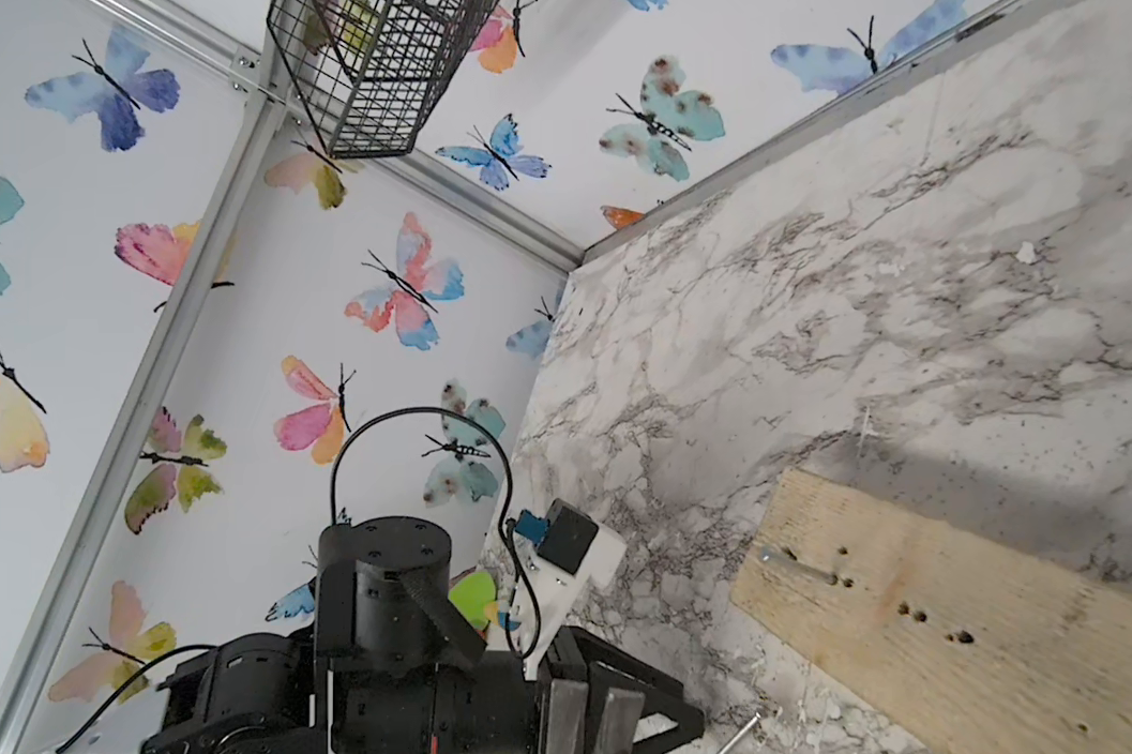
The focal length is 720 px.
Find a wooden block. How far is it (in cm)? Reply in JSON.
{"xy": [1076, 692], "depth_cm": 24.2}
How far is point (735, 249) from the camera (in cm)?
59.3
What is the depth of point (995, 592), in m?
0.275
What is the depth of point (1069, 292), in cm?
33.3
